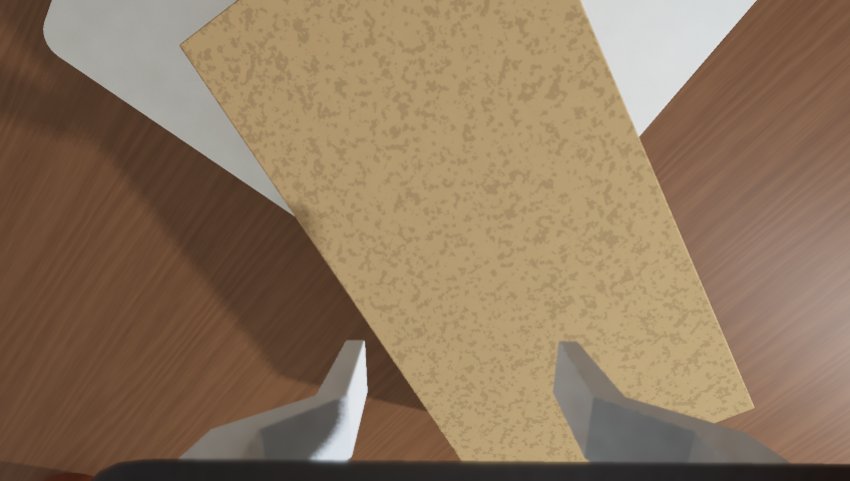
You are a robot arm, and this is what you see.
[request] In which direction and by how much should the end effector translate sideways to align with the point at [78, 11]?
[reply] left: 18 cm
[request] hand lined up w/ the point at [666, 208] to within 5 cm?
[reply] no
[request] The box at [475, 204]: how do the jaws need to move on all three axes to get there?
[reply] right: 1 cm, up: 4 cm and forward: 4 cm
